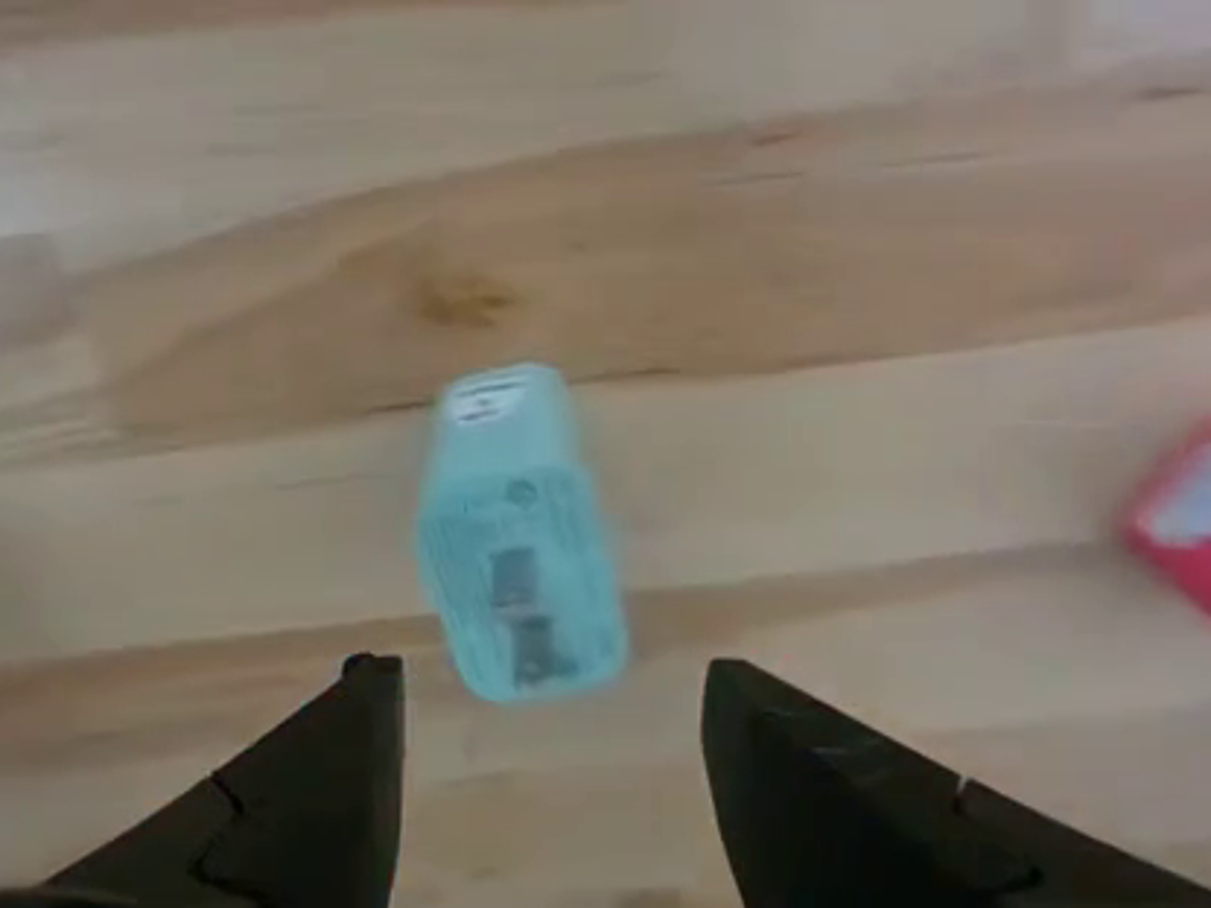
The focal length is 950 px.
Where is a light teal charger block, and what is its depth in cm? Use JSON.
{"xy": [512, 529], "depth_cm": 14.7}
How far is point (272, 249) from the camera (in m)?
0.17
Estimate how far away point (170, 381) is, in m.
0.18
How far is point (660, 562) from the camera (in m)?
0.20
